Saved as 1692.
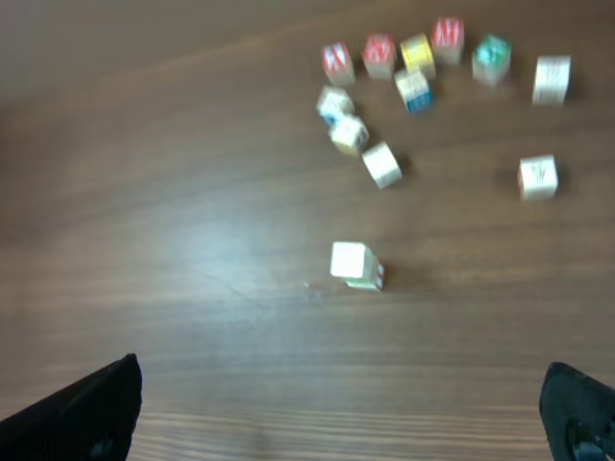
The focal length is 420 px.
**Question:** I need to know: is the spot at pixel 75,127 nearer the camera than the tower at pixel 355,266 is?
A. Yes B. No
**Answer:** B.

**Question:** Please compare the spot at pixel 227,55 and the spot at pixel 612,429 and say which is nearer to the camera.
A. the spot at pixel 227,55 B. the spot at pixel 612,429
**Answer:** B.

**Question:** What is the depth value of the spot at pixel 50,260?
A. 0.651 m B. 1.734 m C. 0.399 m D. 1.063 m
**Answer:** A.

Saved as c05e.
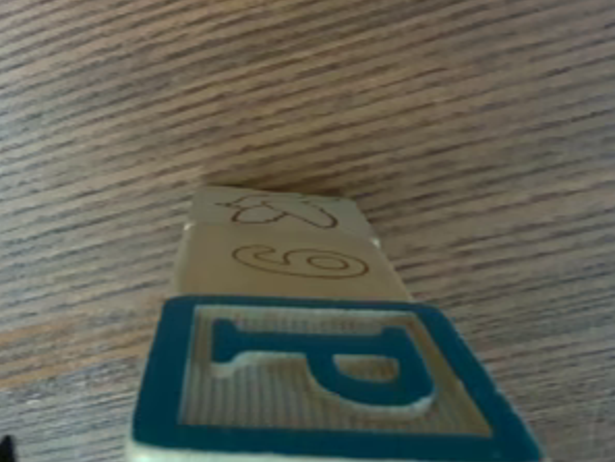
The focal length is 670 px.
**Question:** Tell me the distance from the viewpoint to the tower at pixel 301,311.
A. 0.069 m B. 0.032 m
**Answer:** A.

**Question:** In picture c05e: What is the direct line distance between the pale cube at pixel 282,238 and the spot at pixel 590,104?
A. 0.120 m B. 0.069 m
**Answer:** B.

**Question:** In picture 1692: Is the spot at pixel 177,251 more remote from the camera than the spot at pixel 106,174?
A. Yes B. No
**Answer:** B.

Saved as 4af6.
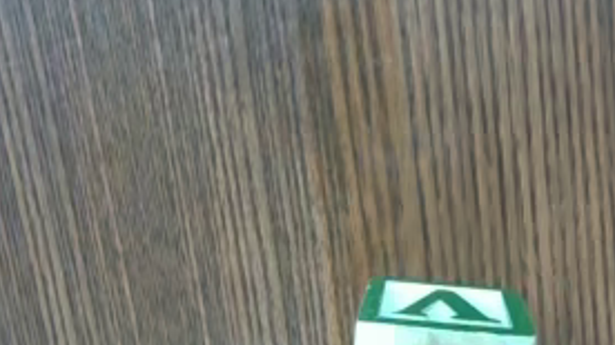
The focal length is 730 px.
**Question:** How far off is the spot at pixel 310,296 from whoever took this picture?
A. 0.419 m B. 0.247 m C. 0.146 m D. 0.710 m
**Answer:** C.

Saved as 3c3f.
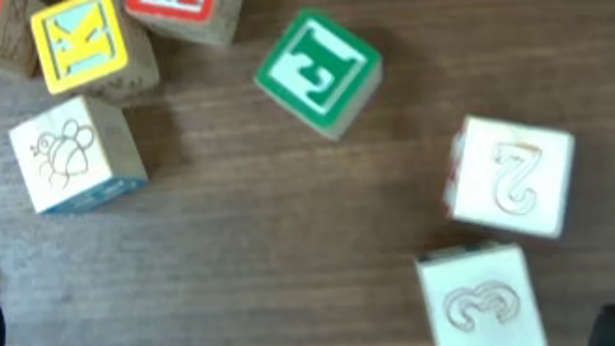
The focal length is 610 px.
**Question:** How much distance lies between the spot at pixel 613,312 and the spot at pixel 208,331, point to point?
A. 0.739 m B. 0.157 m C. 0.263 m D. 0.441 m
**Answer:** B.

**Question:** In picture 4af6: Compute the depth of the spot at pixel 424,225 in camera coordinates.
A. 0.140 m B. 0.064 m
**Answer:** A.

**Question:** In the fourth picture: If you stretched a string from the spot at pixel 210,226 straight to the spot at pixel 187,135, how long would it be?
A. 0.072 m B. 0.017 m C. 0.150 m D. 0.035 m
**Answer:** D.

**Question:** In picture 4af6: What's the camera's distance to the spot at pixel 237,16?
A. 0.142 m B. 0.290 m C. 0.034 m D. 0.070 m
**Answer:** A.

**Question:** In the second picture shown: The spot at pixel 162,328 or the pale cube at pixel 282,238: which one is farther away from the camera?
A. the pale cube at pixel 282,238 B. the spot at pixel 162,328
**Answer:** A.

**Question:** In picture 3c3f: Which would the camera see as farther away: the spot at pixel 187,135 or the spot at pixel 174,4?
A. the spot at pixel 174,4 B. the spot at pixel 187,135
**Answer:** B.

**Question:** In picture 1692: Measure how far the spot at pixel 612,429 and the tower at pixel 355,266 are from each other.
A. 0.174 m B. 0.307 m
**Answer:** B.

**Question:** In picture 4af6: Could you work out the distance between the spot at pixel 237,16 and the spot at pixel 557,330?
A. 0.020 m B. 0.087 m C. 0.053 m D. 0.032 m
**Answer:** B.

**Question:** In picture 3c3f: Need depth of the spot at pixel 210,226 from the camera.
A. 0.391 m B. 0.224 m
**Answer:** B.

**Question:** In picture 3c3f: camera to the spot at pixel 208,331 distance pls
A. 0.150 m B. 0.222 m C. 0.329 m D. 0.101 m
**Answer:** B.

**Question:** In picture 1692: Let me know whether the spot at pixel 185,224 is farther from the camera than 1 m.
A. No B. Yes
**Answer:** A.

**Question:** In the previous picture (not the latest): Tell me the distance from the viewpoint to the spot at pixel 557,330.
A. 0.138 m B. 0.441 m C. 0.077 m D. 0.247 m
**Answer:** A.

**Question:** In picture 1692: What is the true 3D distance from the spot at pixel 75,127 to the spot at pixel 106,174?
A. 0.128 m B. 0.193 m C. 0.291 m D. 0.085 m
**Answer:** A.

